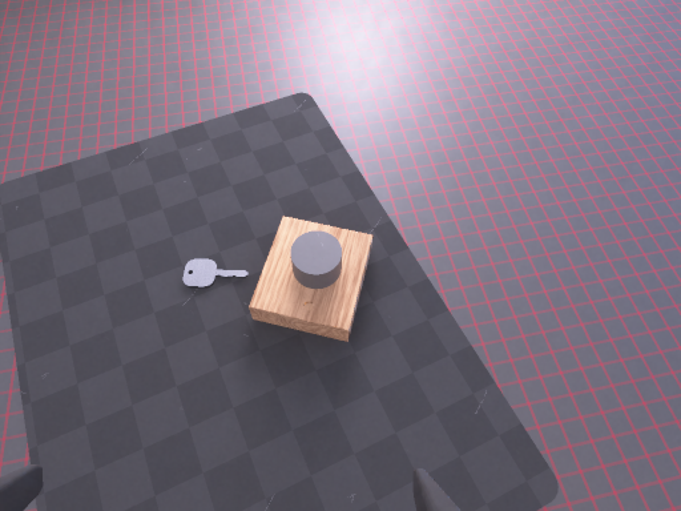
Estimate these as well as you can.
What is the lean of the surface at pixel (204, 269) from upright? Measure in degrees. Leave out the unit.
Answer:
90
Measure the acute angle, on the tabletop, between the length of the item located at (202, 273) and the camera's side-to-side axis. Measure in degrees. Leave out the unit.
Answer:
1
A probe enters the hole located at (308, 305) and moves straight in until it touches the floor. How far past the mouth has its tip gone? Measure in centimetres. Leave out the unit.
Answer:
0.3
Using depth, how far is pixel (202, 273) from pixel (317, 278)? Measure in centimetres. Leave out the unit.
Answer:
10.7
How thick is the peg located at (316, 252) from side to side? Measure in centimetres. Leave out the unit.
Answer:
3.9
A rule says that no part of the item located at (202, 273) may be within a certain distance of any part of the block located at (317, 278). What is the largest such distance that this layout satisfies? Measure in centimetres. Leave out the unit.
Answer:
1.7
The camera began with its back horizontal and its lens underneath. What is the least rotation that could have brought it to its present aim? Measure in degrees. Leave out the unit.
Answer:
31
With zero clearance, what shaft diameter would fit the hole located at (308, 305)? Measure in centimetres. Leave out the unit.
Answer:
0.8
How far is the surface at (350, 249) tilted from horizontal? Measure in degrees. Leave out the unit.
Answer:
0
